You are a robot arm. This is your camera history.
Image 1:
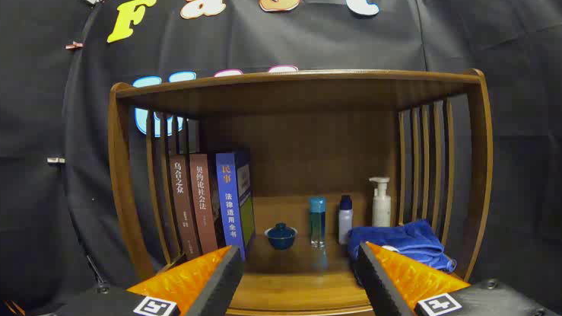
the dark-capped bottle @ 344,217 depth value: 545 millimeters
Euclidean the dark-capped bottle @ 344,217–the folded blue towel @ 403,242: 177 millimeters
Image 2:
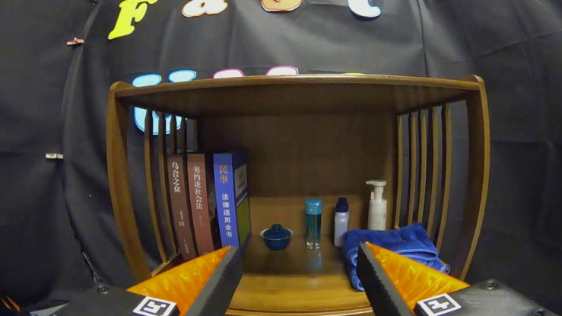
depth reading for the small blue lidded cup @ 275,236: 534 millimeters
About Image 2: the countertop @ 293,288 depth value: 383 millimeters
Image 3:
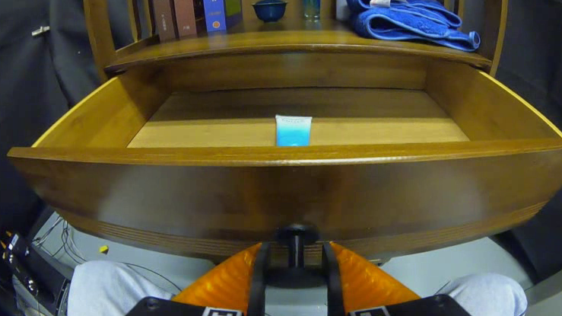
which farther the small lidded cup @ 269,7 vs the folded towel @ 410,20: the small lidded cup
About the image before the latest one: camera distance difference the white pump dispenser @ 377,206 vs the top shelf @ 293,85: 229 millimeters
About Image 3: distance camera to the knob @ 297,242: 130 millimeters
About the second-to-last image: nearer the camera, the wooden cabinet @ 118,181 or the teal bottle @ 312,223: the wooden cabinet
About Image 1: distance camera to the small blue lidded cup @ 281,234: 535 millimeters
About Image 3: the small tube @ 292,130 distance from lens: 277 millimeters
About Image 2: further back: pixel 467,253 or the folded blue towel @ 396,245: the folded blue towel @ 396,245
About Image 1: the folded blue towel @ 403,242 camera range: 384 millimeters
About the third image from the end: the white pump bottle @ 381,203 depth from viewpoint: 542 millimeters
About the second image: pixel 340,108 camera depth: 538 millimeters
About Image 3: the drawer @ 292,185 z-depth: 114 millimeters
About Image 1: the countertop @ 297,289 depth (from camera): 376 millimeters
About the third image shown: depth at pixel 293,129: 278 millimeters
